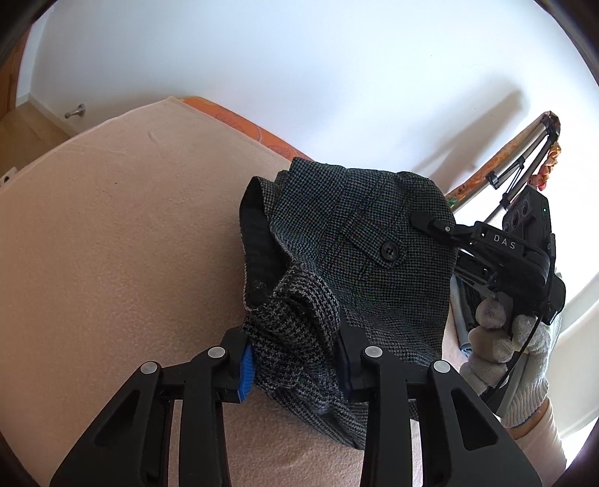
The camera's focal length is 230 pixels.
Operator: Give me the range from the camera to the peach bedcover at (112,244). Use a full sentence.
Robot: From the lens, the peach bedcover at (112,244) is about 5.2 in away.
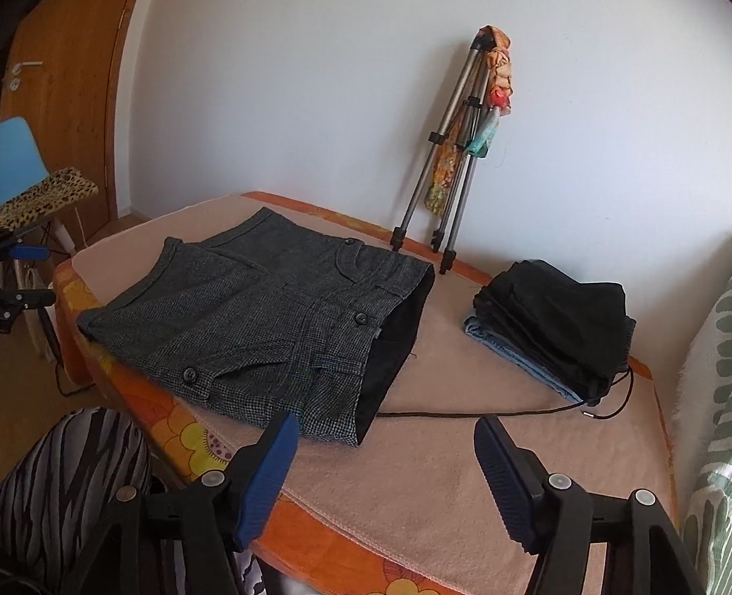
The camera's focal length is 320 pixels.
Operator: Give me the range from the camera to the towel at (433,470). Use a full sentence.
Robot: From the lens, the towel at (433,470) is about 10.8 in away.
